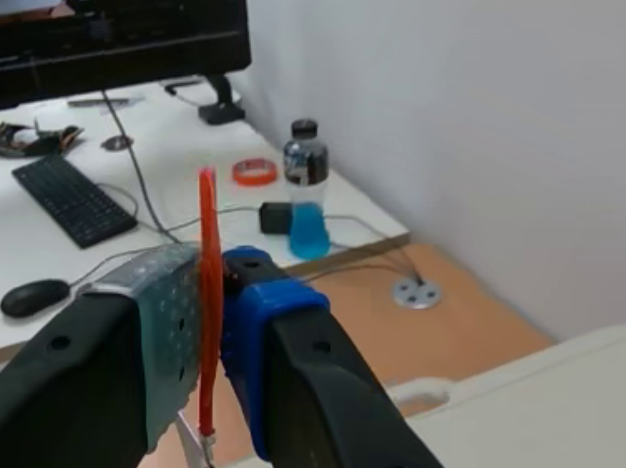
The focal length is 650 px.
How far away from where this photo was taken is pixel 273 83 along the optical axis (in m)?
1.502

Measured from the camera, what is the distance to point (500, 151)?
2.907ft

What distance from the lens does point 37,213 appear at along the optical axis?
1.200 metres

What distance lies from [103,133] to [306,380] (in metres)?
1.545

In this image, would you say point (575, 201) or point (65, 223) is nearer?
point (575, 201)

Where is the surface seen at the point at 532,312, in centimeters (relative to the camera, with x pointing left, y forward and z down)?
(-30.2, 91.3, 11.0)

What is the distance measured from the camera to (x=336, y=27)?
118.3 centimetres

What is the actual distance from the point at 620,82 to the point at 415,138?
1.279 ft

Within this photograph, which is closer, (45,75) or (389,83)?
(389,83)

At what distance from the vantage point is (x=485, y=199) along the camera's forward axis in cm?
94.0

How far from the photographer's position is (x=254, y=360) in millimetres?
105

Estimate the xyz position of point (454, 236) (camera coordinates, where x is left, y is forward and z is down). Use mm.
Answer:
(-219, 1033, 5)

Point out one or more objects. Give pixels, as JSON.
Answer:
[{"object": "orange handle", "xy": [208, 244]}]

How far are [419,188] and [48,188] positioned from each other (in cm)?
71.9

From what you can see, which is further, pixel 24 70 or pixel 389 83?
pixel 24 70

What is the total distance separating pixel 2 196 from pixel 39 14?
1.187 ft

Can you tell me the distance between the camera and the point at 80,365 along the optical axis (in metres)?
0.082

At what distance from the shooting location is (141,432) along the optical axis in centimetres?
10.2
